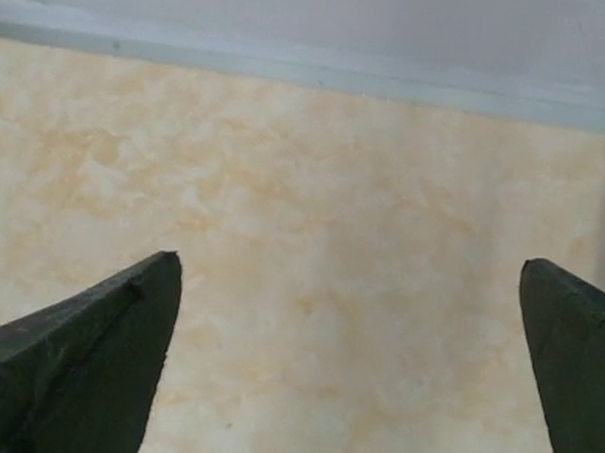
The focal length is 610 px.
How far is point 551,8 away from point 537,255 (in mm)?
150

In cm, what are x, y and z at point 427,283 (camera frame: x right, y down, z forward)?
(8.0, 3.6, 38.5)

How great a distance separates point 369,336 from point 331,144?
0.138 metres

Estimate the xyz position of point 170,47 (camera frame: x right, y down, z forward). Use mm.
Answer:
(-107, -147, 498)

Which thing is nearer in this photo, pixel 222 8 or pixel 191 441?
pixel 191 441

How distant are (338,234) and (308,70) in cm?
13.3

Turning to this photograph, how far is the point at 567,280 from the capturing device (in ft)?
0.399

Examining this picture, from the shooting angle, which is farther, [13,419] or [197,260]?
[197,260]

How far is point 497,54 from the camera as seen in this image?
391 mm

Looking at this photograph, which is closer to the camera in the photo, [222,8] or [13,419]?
[13,419]

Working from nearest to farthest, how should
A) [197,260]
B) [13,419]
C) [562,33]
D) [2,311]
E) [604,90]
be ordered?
[13,419], [562,33], [604,90], [197,260], [2,311]

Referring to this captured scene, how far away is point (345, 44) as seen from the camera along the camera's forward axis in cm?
44.0

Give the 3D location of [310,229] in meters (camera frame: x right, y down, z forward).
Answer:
(0.006, 0.002, 0.419)

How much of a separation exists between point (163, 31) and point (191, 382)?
0.281m

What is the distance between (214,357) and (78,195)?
17.3cm

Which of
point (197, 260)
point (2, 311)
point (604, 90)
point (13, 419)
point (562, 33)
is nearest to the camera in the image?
point (13, 419)

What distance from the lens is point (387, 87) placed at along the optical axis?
1.423ft

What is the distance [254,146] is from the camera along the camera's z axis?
45.0 cm

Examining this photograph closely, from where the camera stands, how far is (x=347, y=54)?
0.446m

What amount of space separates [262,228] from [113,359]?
31.6cm

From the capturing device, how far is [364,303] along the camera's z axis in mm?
393

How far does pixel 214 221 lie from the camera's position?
441mm

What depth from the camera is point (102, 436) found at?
0.110m
